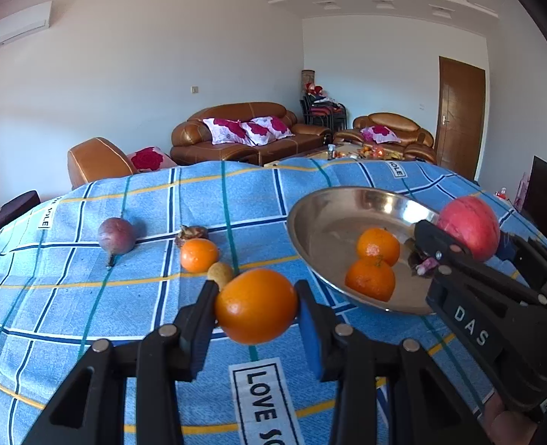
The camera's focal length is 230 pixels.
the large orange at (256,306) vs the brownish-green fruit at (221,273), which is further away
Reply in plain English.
Probably the brownish-green fruit.
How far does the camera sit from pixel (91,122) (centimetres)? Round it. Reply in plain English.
It's about 157cm away.
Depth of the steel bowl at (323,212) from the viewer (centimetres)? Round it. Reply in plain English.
Depth: 31cm.
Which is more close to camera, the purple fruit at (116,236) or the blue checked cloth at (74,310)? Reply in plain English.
The blue checked cloth is in front.
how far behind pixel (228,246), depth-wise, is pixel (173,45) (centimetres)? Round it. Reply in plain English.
164cm behind.
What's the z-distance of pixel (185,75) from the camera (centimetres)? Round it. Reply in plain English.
Close to 220cm.
